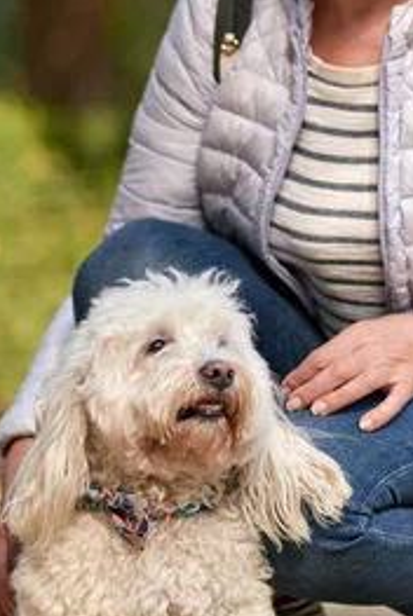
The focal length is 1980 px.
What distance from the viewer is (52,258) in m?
7.79

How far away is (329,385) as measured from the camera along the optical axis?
11.8 feet

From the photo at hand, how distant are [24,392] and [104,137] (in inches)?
185

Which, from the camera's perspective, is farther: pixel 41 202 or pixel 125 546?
pixel 41 202

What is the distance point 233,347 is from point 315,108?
1.87ft

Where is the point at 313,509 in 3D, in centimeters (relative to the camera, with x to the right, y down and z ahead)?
(19, 35, 343)

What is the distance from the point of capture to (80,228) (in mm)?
7867

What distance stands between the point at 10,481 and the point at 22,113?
472 cm

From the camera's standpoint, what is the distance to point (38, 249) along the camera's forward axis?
7753mm

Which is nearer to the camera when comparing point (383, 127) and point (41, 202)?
point (383, 127)

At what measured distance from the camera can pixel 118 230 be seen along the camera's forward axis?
3.84 metres

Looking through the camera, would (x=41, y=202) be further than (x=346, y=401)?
Yes

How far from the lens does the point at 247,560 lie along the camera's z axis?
134 inches

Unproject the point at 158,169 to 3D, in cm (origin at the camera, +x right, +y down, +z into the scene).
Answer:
(-10, -28, 395)

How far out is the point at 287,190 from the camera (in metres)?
3.74

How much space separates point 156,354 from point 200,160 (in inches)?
26.5

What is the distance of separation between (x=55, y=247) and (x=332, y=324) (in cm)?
400

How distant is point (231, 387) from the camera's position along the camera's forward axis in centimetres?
326

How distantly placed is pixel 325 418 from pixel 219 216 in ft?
1.79

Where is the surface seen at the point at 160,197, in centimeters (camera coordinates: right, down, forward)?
(-9, -22, 396)

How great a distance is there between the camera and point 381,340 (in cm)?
360
